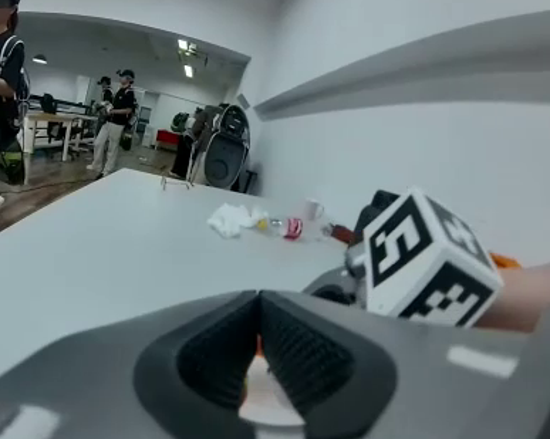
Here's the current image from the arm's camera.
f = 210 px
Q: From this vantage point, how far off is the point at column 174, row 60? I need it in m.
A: 3.473 m
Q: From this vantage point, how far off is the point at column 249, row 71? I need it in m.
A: 2.227 m
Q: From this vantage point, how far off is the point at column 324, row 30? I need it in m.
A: 1.028 m
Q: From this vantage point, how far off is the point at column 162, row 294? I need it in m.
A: 0.271 m
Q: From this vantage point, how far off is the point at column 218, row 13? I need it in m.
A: 1.791 m
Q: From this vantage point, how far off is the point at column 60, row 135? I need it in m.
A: 2.281 m
